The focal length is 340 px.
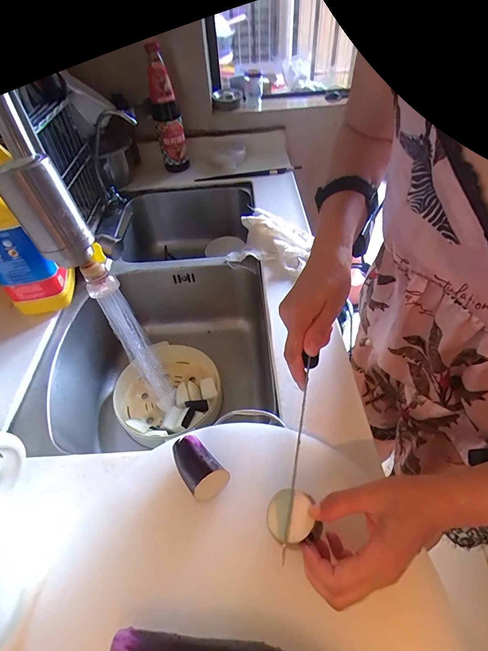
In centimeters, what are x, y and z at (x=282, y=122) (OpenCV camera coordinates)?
(9.9, -52.8, 87.6)

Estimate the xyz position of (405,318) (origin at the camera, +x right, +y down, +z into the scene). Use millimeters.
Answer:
(164, -7, 342)

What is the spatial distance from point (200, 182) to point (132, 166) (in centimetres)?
16.8

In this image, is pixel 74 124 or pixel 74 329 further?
pixel 74 124

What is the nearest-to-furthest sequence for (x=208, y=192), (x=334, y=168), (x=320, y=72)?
(x=334, y=168), (x=208, y=192), (x=320, y=72)

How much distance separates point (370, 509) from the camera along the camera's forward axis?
283mm

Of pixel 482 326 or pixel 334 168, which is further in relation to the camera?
pixel 334 168

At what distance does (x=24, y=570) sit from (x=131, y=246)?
63.1 centimetres

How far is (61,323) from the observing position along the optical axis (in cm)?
57.2

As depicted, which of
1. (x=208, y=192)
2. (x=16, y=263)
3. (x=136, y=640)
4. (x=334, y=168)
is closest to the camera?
(x=136, y=640)

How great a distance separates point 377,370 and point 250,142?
2.192 ft

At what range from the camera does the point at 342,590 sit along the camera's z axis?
0.26 m

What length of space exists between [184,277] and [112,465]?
0.38 metres

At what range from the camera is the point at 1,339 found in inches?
21.00

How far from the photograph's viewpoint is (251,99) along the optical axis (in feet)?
2.87

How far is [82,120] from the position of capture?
669 mm

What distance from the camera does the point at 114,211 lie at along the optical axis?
0.75 m

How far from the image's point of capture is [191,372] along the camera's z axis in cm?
70.3

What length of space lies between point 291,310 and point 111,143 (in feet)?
2.10

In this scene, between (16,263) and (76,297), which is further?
(76,297)

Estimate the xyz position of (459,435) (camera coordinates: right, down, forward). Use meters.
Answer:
(0.259, 0.133, 0.405)

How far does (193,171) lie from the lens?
0.84m

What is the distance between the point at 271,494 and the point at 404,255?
279mm
